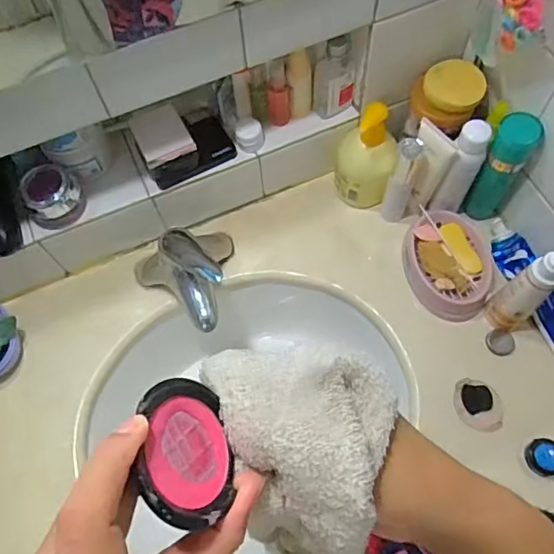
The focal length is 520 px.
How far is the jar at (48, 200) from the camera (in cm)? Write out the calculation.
Edge pixels: (20, 196), (85, 196)
Actual size ≈ 8.1 cm
Size in pixels = 85 − 20 = 65 px
Distance = focal length × actual size / size in pixels = 520 × 8.1 / 65 = 64.8 cm
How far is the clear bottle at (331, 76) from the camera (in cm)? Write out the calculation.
Edge pixels: (333, 38), (333, 116)
Actual size ≈ 9.9 cm
Size in pixels = 116 − 38 = 78 px
Distance = focal length × actual size / size in pixels = 520 × 9.9 / 78 = 66.0 cm
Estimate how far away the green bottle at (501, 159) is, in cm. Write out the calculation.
Edge pixels: (530, 113), (477, 220)
Actual size ≈ 15.5 cm
Size in pixels = √((530 − 477)² + (220 − 113)²) = 119 px
Distance = focal length × actual size / size in pixels = 520 × 15.5 / 119 = 67.7 cm
